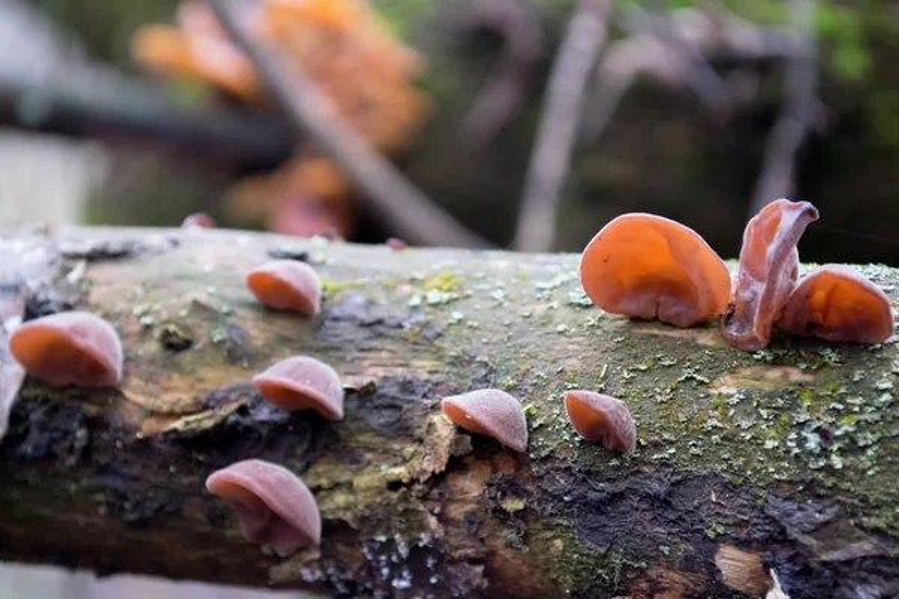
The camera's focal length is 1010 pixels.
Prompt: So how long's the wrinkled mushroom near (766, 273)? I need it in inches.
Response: Around 1.6 inches

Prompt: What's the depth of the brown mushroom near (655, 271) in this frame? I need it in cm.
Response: Around 27.2 centimetres

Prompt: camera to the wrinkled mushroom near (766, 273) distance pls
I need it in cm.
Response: Around 25.8 centimetres

